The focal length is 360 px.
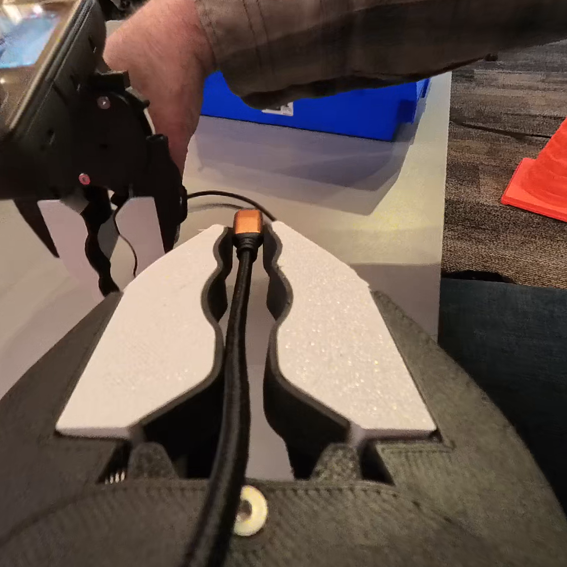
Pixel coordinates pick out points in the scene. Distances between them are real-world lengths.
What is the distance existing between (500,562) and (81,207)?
22.1 centimetres

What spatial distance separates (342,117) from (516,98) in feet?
6.579

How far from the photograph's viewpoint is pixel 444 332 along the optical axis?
32.9cm

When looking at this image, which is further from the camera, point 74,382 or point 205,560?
point 74,382

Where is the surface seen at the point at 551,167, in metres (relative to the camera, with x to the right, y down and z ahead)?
(0.872, -0.398, 1.286)

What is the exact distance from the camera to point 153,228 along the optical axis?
0.671 feet

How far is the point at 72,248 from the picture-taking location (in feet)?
0.681

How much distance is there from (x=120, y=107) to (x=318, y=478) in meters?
0.174

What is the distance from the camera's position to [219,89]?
1.368ft

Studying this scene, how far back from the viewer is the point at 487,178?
149.8 cm

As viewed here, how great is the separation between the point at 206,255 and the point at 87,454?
2.37 inches

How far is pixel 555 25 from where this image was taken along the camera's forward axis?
9.03 inches

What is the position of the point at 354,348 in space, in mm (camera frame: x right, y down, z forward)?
(14, 13, 81)

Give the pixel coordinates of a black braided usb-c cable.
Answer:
(235, 341)

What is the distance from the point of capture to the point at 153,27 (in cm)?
18.2

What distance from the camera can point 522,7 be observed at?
21.5 cm

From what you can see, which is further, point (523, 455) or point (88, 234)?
point (88, 234)
